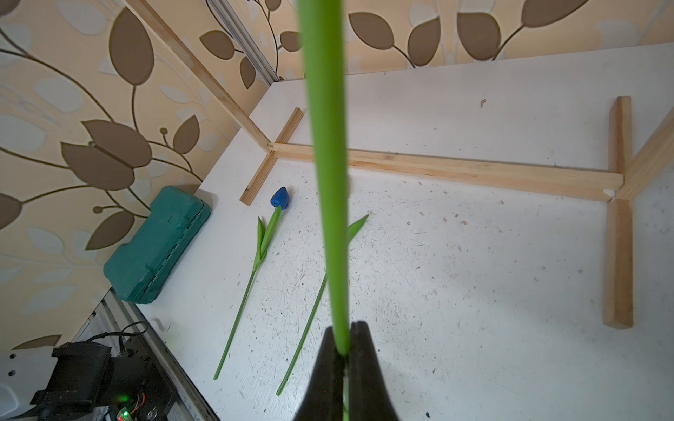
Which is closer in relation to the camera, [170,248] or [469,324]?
[469,324]

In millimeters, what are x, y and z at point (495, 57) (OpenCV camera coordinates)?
(285, -260, 441)

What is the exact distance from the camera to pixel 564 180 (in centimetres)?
29.7

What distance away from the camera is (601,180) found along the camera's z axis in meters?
0.27

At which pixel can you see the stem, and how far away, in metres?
(324,145), 0.044 metres

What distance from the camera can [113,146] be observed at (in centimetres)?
56.6

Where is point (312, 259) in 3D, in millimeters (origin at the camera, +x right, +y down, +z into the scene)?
(-52, 86, 409)

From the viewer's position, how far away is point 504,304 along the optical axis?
273 mm

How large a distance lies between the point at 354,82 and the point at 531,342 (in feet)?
1.91

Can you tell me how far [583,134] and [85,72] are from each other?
0.92m

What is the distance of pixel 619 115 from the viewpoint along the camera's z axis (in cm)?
29.6

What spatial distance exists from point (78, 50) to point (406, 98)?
69.4 cm

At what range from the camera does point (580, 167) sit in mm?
304

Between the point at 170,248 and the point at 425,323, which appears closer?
the point at 425,323

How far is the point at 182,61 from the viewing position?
15.70 inches

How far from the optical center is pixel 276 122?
2.210 ft

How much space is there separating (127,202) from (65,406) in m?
0.43

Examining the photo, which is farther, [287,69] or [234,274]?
[287,69]

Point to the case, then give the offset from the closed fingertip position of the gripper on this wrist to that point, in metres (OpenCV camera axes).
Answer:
[157,244], offset (-0.428, 0.031, 0.448)
